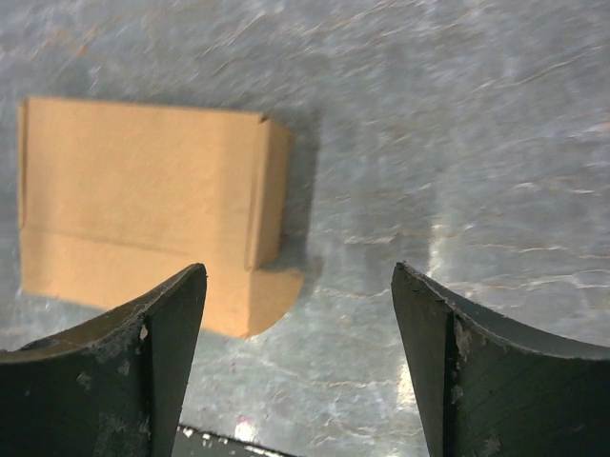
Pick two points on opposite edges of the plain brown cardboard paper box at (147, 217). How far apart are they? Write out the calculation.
True size: about 18.5 cm
Endpoints: (19, 208), (280, 227)
Size in the image = sqrt((280 - 19)^2 + (227 - 208)^2) = 262 px
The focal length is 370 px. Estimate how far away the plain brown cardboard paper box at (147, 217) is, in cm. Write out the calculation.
Depth = focal length * true size / size in the image = 370 * 18.5 / 262 = 26.1 cm
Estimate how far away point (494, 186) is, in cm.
23.8
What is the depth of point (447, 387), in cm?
9.6
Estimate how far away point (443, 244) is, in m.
0.248
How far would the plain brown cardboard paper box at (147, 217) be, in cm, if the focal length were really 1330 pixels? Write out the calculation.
Depth = focal length * true size / size in the image = 1330 * 18.5 / 262 = 93.9 cm
